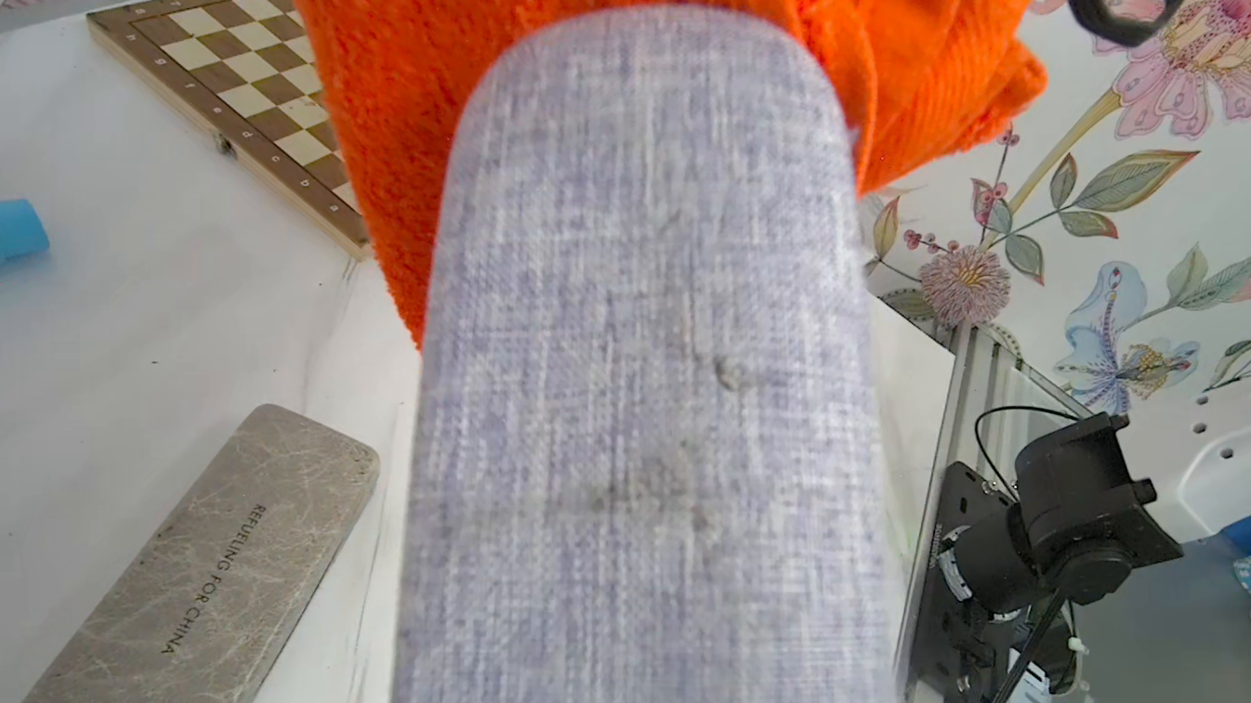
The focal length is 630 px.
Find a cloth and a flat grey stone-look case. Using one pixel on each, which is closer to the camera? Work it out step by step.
Cloth: at (525, 12), depth: about 8.9 cm
Flat grey stone-look case: at (188, 608), depth: about 26.0 cm
Comparison: 8.9 < 26.0
Closer to the camera: cloth
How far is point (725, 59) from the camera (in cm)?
8.0
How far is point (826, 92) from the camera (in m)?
0.083
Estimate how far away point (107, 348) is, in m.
0.330
